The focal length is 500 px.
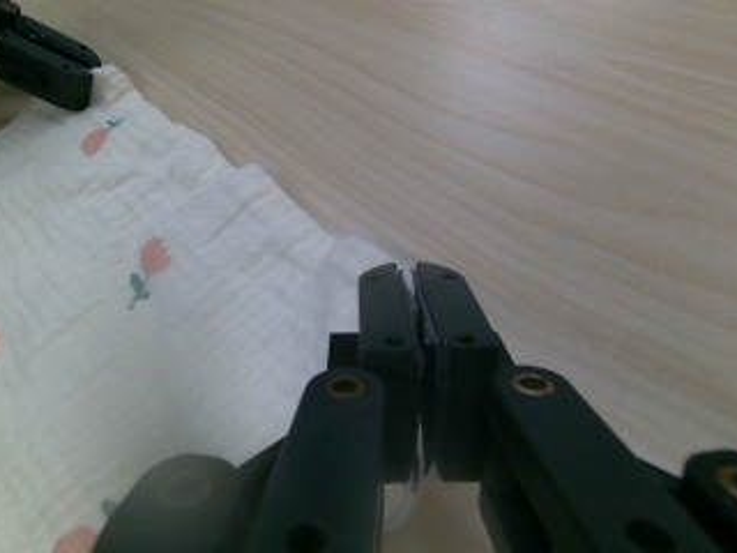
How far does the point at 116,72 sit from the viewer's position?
25.7 cm

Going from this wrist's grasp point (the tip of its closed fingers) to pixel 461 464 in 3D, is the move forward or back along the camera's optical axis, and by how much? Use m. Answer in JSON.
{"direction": "back", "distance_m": 0.034}

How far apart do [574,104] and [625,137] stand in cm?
2.4

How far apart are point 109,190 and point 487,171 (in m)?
0.158

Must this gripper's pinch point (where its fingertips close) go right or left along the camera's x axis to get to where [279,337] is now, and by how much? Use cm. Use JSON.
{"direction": "left", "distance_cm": 3.5}

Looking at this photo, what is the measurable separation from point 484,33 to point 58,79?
20.0 cm

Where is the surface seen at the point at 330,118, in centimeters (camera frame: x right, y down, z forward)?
(-1.6, -6.6, 21.0)

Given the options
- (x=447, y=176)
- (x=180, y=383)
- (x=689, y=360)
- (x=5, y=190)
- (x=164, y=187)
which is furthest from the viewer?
(x=5, y=190)

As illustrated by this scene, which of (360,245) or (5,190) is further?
(5,190)

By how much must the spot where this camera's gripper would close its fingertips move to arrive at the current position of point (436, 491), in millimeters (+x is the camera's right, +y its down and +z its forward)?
(9, 47, 11)

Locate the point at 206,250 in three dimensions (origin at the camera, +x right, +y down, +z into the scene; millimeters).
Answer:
(-60, -10, 183)

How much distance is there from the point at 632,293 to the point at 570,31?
0.128m

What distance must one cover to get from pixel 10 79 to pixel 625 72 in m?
0.273

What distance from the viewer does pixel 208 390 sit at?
0.500 ft

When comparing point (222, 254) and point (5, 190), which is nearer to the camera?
point (222, 254)

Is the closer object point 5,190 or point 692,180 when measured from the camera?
point 692,180

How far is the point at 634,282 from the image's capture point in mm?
145

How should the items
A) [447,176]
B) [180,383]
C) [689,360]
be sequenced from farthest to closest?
1. [447,176]
2. [180,383]
3. [689,360]

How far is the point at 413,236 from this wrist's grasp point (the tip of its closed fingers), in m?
0.060

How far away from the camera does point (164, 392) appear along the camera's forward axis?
15.5 centimetres

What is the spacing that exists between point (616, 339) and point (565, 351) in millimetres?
14

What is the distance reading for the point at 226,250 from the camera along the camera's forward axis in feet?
0.595

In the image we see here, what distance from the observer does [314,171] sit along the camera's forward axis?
0.639 ft

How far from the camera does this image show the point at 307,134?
0.207 m

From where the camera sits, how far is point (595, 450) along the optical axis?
5.6 centimetres

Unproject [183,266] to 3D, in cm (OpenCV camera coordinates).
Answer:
(-6.8, -0.4, 18.1)

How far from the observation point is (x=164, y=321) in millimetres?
170
